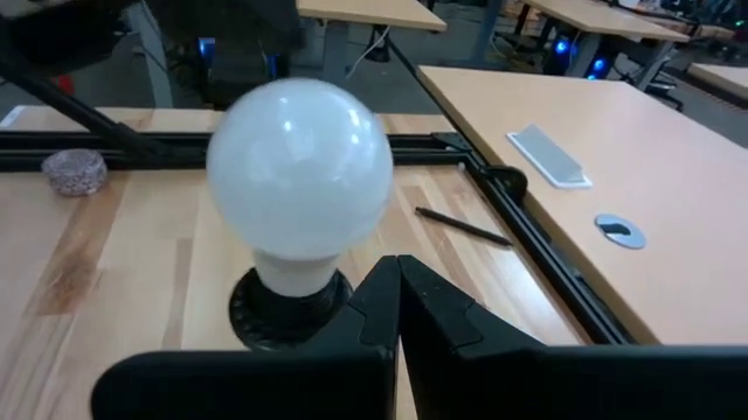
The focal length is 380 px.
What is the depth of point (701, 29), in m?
2.454
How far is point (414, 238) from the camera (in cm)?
49.7
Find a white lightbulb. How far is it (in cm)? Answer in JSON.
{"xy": [299, 155], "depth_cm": 10.1}
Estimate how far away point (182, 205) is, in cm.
47.6
